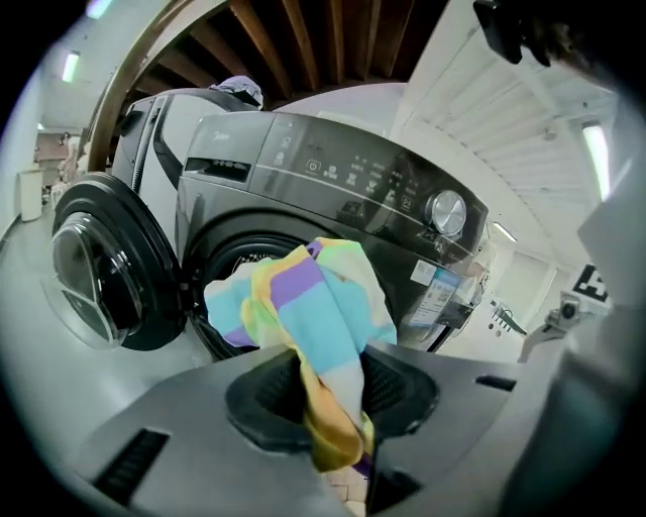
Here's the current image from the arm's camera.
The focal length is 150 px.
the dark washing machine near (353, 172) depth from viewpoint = 182 mm
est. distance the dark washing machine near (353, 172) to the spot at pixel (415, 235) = 123 mm
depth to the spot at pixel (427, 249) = 202 mm
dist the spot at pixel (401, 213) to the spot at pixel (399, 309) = 154 mm
